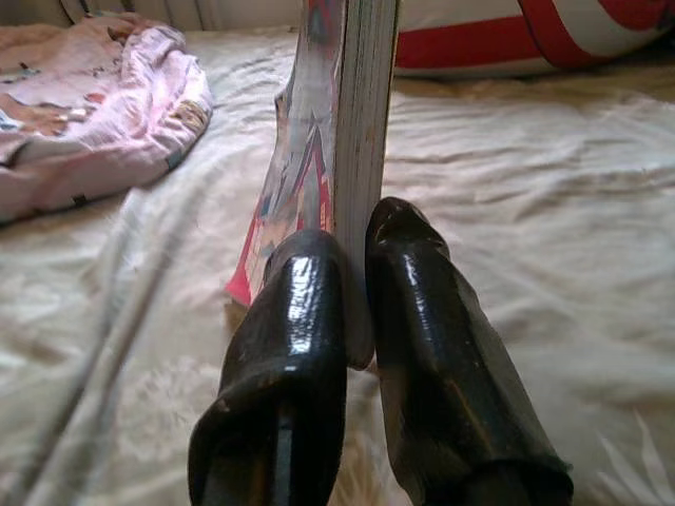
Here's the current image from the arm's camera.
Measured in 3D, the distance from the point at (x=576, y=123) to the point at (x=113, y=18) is 108.0 cm.
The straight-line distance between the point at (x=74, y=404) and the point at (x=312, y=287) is 21.6 cm.
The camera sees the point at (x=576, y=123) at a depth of 56.4 cm.
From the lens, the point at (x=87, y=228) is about 37.1 cm away.
